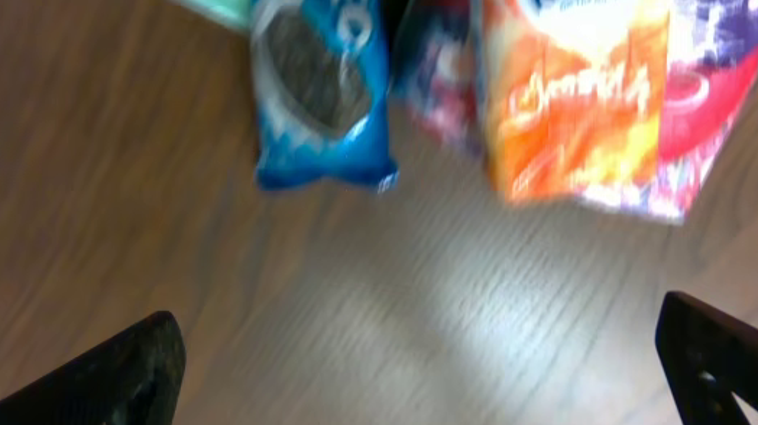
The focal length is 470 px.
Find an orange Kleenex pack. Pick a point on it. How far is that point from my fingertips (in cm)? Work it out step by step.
Where the fingertips would meet: at (406, 343), depth ~ 9.5 cm
Orange Kleenex pack: at (572, 5), depth ~ 12.6 cm
Forward = object depth - fingertip depth = 12.6 - 9.5 = 3.1 cm
Right of the fingertips ~ 4.4 cm
Down from the fingertips ~ -8.0 cm
Total distance = sqrt(forward**2 + right**2 + down**2) = sqrt(3.1**2 + 4.4**2 + (-8.0)**2) = 9.6 cm
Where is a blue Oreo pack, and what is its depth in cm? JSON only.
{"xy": [320, 74], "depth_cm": 16.4}
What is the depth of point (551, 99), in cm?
13.5
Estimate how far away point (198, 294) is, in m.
0.225
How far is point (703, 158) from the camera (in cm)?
18.1
